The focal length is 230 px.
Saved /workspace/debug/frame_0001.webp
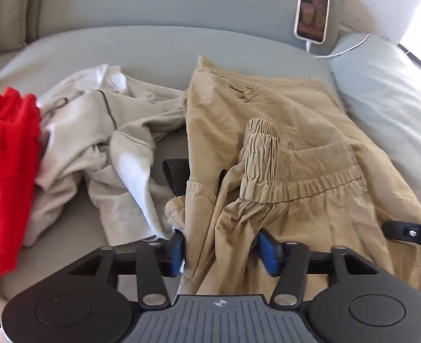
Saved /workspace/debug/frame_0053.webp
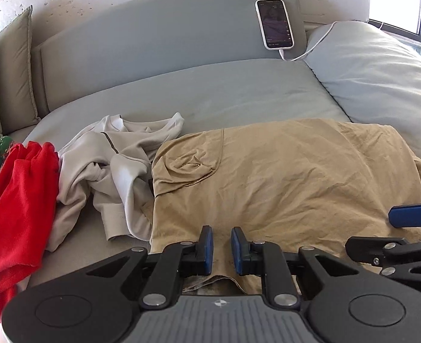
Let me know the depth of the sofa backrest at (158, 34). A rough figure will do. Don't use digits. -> fifty-four centimetres
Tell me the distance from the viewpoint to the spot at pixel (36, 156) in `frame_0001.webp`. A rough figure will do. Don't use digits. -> fourteen centimetres
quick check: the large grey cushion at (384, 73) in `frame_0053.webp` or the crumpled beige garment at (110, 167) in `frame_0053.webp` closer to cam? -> the crumpled beige garment
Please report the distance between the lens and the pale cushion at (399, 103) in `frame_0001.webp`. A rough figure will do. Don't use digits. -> thirty-one centimetres
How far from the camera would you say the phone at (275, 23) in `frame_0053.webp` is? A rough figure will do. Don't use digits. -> fifty centimetres
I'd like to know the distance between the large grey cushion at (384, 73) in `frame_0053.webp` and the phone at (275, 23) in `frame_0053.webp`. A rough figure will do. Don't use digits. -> thirty-three centimetres
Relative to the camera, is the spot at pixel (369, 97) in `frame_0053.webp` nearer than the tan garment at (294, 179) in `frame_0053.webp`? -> no
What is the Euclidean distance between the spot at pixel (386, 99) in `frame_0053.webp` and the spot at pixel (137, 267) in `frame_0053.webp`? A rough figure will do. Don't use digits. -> forty-two centimetres
